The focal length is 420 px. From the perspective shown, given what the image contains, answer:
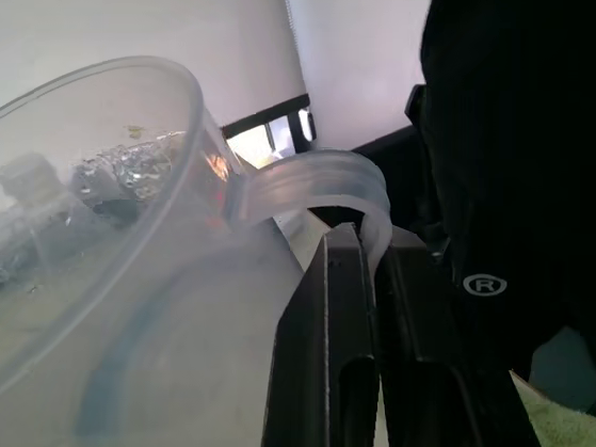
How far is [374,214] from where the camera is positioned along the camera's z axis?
0.081 metres

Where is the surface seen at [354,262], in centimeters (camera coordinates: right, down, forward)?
(1.0, 0.7, 7.5)

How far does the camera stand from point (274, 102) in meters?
0.950

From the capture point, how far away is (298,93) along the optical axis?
96.8 cm

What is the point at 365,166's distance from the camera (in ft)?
0.286

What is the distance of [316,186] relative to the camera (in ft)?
0.277

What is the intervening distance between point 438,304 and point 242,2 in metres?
0.901

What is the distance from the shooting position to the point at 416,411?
2.44 inches

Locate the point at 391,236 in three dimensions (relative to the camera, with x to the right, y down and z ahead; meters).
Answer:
(0.018, 0.002, 0.082)

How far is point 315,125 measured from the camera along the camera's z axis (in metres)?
1.021

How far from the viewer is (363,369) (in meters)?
0.061

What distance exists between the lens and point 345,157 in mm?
87

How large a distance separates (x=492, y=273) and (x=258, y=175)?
1.573ft

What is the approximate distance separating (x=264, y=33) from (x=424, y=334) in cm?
91.8

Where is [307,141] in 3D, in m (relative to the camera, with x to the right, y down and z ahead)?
(0.024, -0.200, 1.020)
